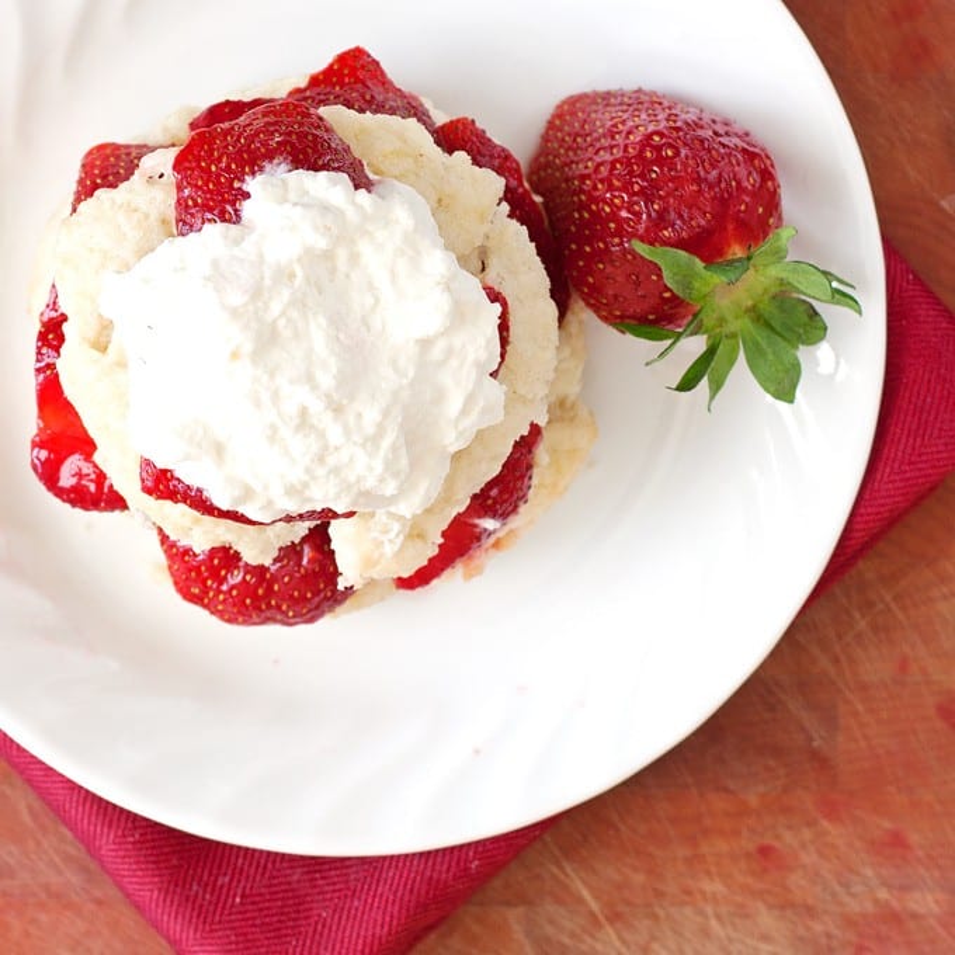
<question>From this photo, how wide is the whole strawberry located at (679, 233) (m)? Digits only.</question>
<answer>0.04</answer>
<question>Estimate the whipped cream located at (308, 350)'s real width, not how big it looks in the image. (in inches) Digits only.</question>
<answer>2</answer>
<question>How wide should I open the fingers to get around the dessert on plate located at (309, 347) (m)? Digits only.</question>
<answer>0.08</answer>
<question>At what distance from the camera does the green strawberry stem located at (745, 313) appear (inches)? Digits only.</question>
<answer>12</answer>
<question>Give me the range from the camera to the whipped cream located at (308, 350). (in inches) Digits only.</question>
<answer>10</answer>
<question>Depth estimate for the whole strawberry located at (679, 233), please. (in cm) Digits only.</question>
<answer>29</answer>
